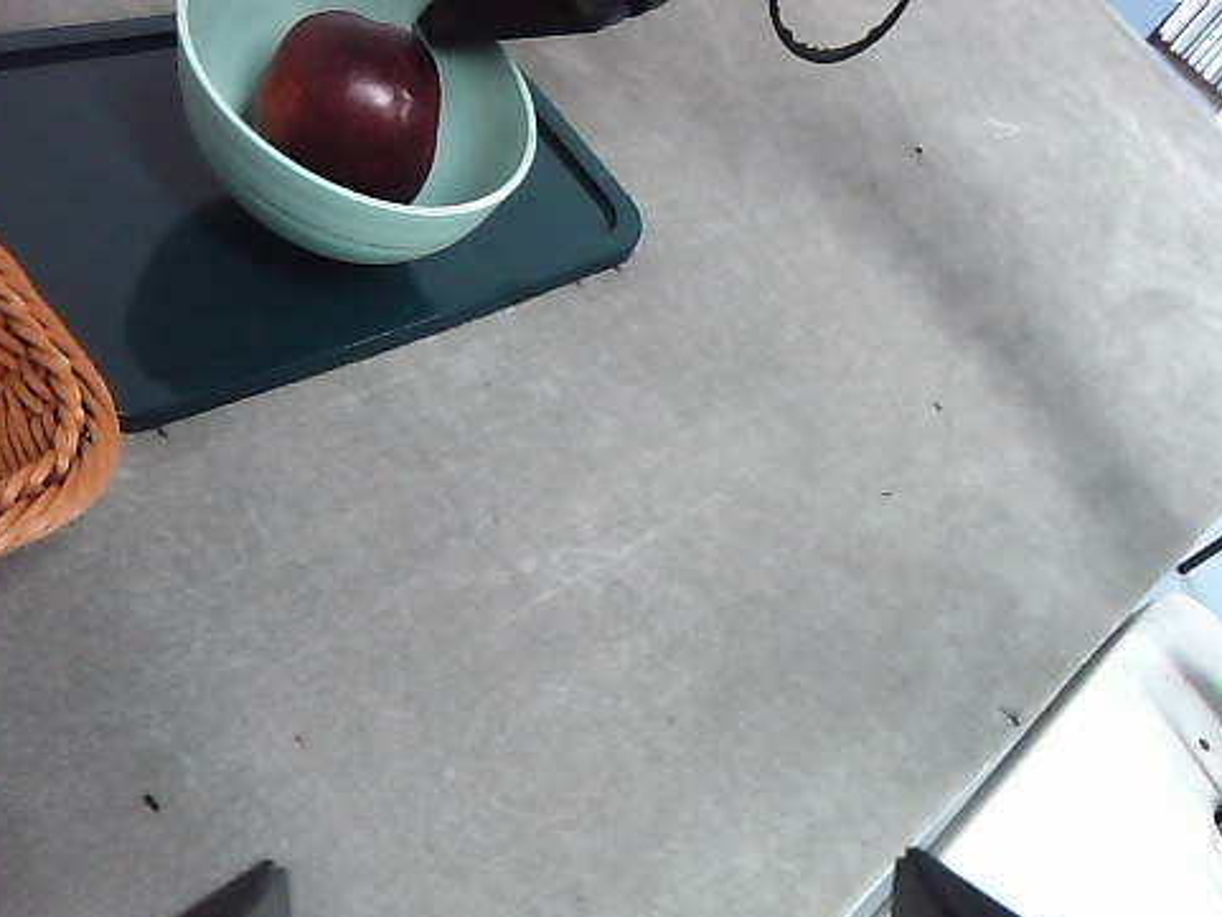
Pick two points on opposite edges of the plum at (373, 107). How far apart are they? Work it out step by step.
Real span ≈ 5.9 cm
Edges: (265, 69), (437, 130)
Span in pixels = √((437 - 265)² + (130 - 69)²) = 182 px
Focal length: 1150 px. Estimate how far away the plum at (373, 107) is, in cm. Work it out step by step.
Depth = focal length × real span / span in pixels = 1150 × 5.9 / 182 = 37.3 cm
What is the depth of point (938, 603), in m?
0.476
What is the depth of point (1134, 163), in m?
0.761
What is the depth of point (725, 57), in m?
0.616
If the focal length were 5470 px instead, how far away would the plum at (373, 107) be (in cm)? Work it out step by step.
Depth = focal length × real span / span in pixels = 5470 × 5.9 / 182 = 177.3 cm
